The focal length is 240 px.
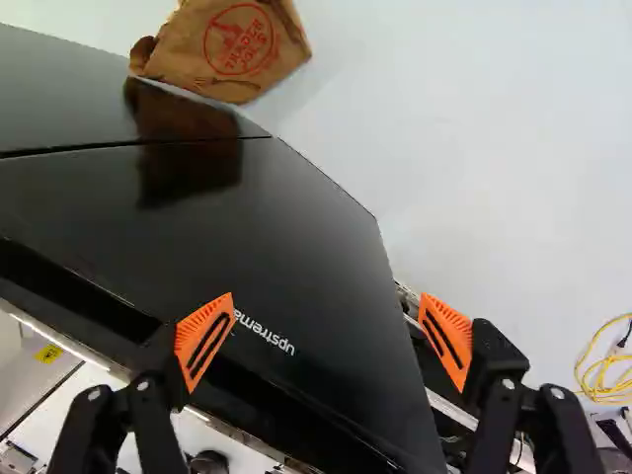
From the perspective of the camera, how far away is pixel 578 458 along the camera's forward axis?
2.94 inches

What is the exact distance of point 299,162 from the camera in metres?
0.772

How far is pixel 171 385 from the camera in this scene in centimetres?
11.2

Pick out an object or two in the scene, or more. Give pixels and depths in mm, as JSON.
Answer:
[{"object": "brown paper bag", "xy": [237, 44], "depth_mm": 579}]

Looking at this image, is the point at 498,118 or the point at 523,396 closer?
the point at 523,396

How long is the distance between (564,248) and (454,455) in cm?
85.0

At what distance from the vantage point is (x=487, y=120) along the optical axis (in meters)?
0.759

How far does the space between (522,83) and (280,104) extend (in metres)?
0.767

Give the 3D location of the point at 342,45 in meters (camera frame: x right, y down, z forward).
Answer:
(0.053, -0.620, 0.720)

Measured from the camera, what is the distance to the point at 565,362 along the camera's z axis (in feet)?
3.661

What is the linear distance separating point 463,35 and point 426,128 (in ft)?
0.860

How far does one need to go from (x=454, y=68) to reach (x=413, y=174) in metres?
0.326

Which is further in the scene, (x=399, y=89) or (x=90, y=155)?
(x=399, y=89)

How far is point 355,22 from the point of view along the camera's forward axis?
2.271 feet

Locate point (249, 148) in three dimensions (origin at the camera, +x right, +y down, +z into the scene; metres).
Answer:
(-0.179, -0.233, 0.560)

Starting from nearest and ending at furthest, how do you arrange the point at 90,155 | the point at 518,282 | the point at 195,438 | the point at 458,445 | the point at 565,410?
the point at 565,410
the point at 90,155
the point at 458,445
the point at 518,282
the point at 195,438

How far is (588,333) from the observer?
1.036 meters

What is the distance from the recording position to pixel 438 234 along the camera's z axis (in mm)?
929
